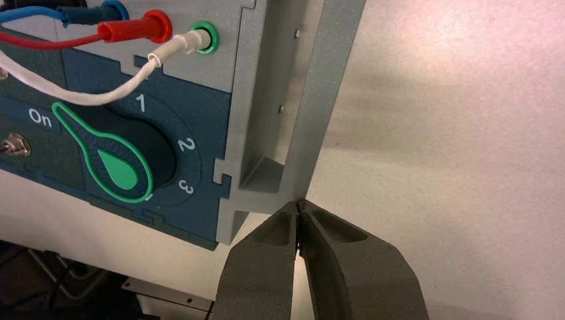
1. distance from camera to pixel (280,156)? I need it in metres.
0.239
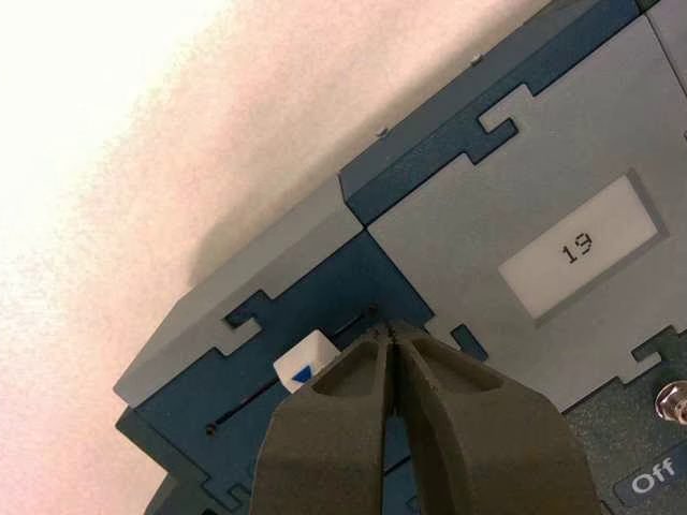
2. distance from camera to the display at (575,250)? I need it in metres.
0.149
